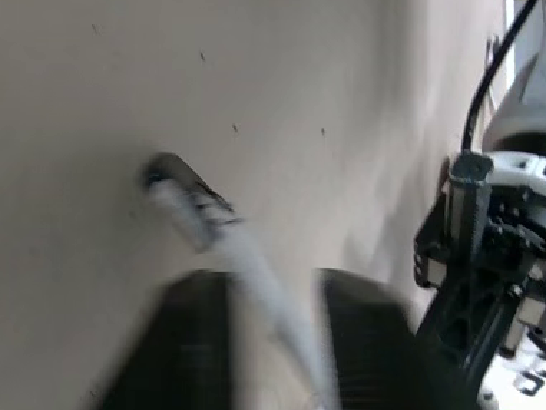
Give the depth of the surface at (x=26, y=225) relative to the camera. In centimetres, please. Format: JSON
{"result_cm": 8.3}
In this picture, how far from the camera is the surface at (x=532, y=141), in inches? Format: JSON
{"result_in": 9.8}
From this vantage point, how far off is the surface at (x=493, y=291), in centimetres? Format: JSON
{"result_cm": 21.0}
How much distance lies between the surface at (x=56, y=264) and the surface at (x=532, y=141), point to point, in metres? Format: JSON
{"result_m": 0.219}
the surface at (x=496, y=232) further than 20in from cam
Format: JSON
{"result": false}
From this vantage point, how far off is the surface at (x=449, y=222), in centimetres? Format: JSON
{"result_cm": 21.2}
